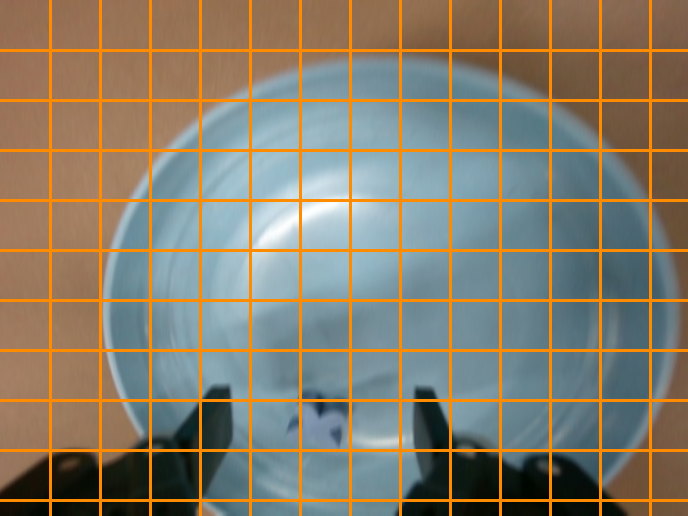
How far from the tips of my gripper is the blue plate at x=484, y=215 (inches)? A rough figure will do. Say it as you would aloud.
Four inches
